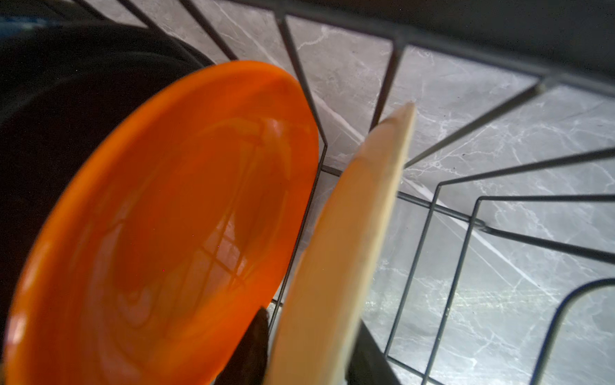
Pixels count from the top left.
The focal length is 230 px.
Q: How much distance separates the camera from pixel (x=533, y=269)? Tell me briefly.
A: 165 mm or so.
Q: Tell me the distance from the viewpoint to pixel (x=410, y=257). Tell me briefly.
A: Estimated at 179 mm.
Q: Under 500 mm from the camera, pixel (x=355, y=111)?
A: Yes.
Q: Depth estimate for pixel (x=458, y=167), please. Tell me briefly.
A: 175 mm or so.
Q: Pixel (x=467, y=239) — depth? Tell me briefly.
A: Its depth is about 173 mm.
Q: How far away from the viewer does pixel (x=423, y=84) sit? Tell me briefly.
A: Close to 180 mm.
Q: Checking: how far is pixel (x=399, y=376) from my camera right now? Tell me briefly.
A: It's 178 mm away.
